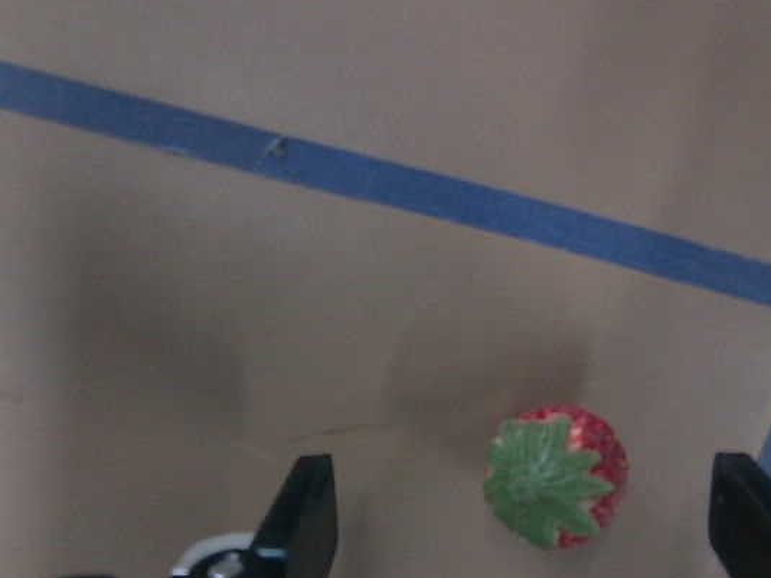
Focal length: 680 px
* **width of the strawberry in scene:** 3.0 centimeters
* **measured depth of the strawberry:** 14.2 centimeters
